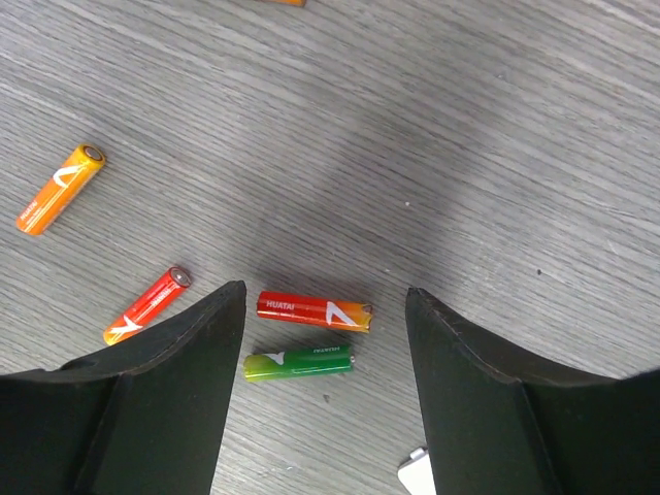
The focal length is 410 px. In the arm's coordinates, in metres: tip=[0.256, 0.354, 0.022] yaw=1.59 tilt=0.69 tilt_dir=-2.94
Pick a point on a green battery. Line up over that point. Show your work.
Green battery: pixel (324, 360)
Spot straight below the gripper: (324, 295)
Error right in the picture: about 0.001 m
Error up in the picture: about -0.025 m
Picture right, in the arm's axes = (cos(yaw), sin(yaw)) = (cos(1.59), sin(1.59)) = (-0.019, 1.000)
Picture up, in the arm's axes = (-sin(yaw), cos(yaw)) = (-1.000, -0.019)
Move = error right * picture right + error up * picture up = 0.001 * (-0.019, 1.000) + (-0.025) * (-1.000, -0.019) = (0.025, 0.001) m
New position = tip + move = (0.256, 0.354) + (0.025, 0.001) = (0.281, 0.355) m
Length of the move = sqrt(0.025^2 + 0.001^2) = 0.025 m
Lined up before moving (within 0.02 m)? 0.025 >= 0.02, so no
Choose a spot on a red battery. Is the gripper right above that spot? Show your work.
Red battery: pixel (175, 281)
Spot straight below the gripper: (324, 295)
Error right in the picture: about -0.056 m
Error up in the picture: about 0.004 m
Picture right, in the arm's axes = (cos(yaw), sin(yaw)) = (cos(1.59), sin(1.59)) = (-0.019, 1.000)
Picture up, in the arm's axes = (-sin(yaw), cos(yaw)) = (-1.000, -0.019)
Move = error right * picture right + error up * picture up = -0.056 * (-0.019, 1.000) + 0.004 * (-1.000, -0.019) = (-0.003, -0.056) m
New position = tip + move = (0.256, 0.354) + (-0.003, -0.056) = (0.253, 0.298) m
Length of the move = sqrt((-0.003)^2 + (-0.056)^2) = 0.056 m
Lined up (within 0.02 m)? 0.056 >= 0.02, so no
